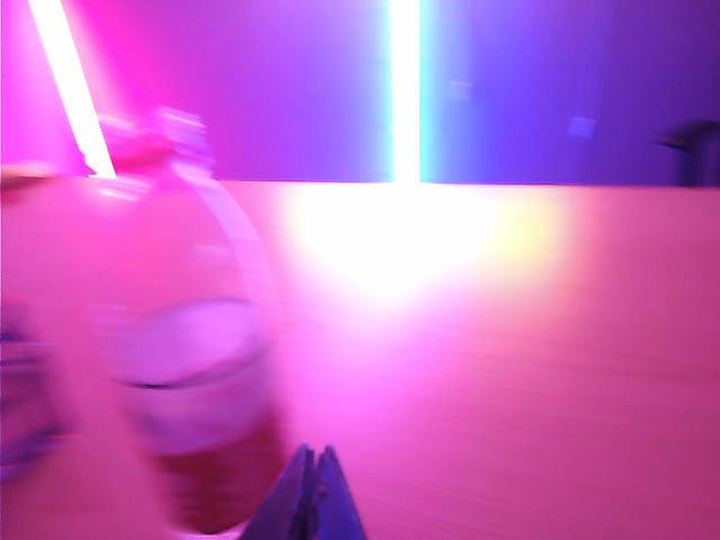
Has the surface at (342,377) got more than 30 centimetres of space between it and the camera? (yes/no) yes
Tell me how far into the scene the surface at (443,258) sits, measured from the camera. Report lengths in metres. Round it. around 0.55 metres
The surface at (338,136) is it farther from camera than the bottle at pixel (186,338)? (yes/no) yes
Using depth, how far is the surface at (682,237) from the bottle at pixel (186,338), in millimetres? around 529 millimetres
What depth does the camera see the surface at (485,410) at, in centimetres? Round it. around 35 centimetres
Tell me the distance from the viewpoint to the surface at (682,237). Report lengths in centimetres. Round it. around 54 centimetres
